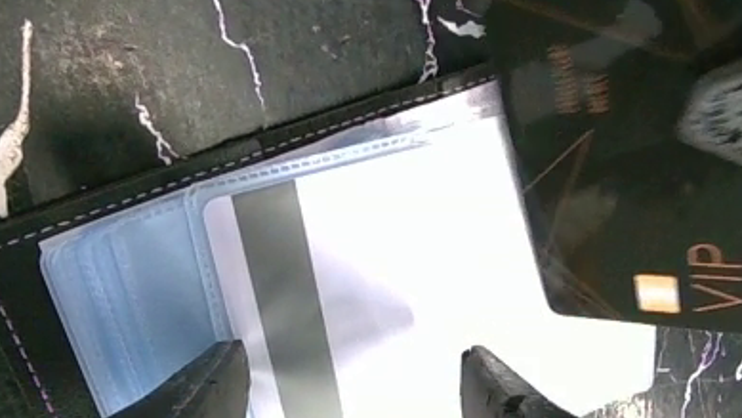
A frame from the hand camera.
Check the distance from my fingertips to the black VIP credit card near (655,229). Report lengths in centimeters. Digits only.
6.9
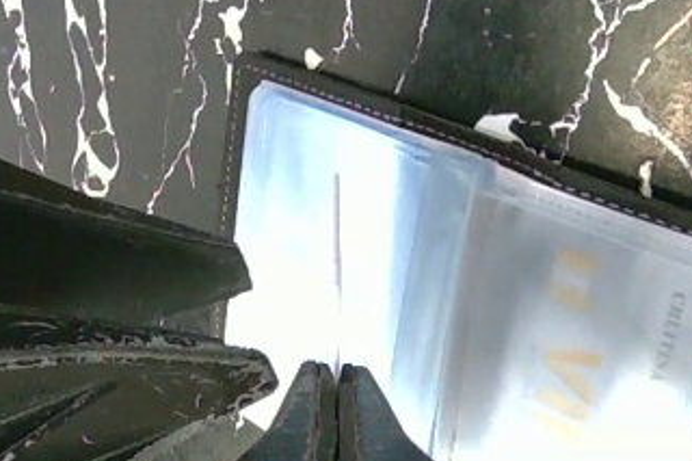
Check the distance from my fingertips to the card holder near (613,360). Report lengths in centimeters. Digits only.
5.6
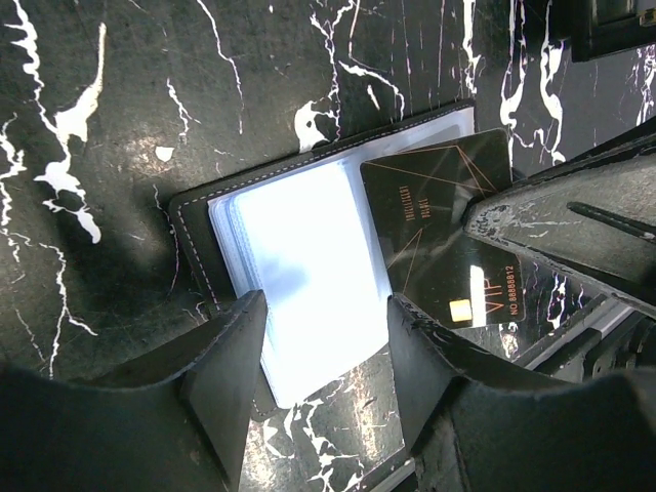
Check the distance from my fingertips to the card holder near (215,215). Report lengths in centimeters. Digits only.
5.0
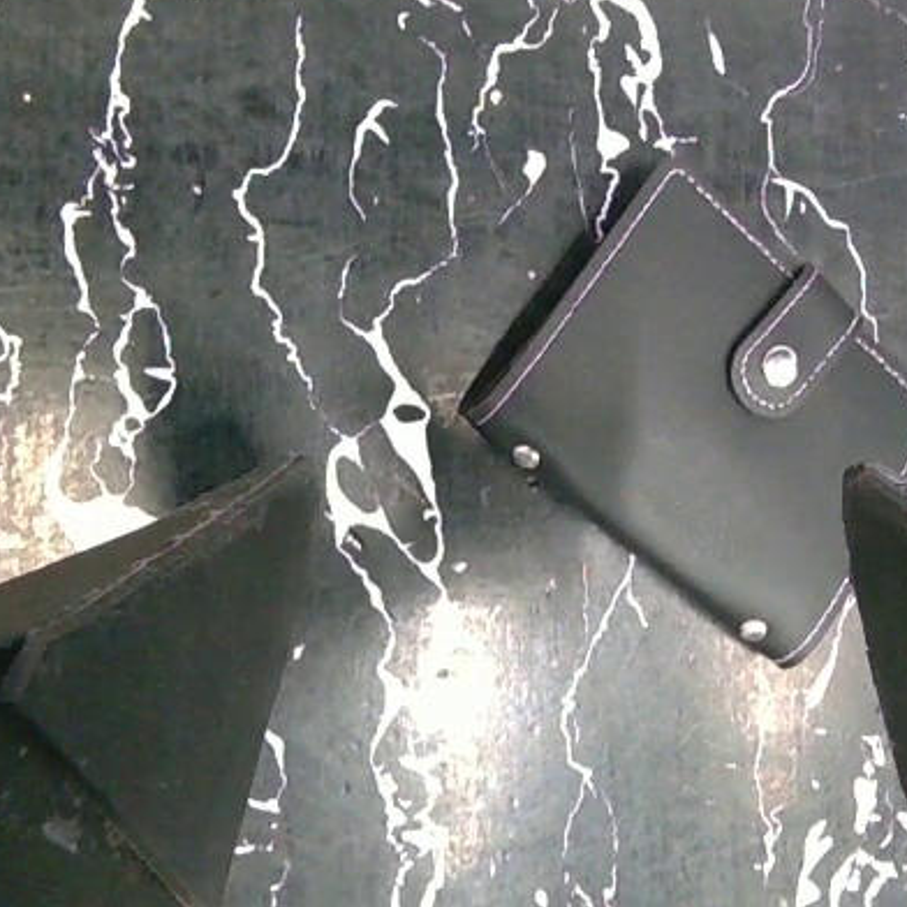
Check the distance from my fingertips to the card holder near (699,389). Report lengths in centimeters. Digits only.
7.3
